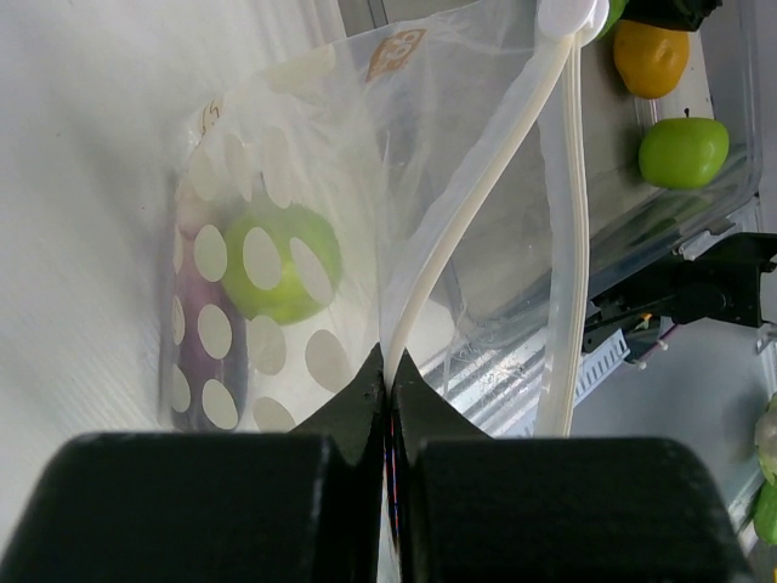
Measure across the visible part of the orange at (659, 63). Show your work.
Physical size: about 6.9 cm
Endpoints: (615, 55), (684, 69)
Size in the image = sqrt((684 - 615)^2 + (69 - 55)^2) = 70 px
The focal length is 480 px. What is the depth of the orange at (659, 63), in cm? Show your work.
Depth = focal length * physical size / size in the image = 480 * 6.9 / 70 = 47.3 cm
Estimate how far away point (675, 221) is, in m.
0.479
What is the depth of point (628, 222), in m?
0.508
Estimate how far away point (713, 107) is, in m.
0.580
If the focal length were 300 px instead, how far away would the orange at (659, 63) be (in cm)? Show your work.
Depth = focal length * physical size / size in the image = 300 * 6.9 / 70 = 29.6 cm
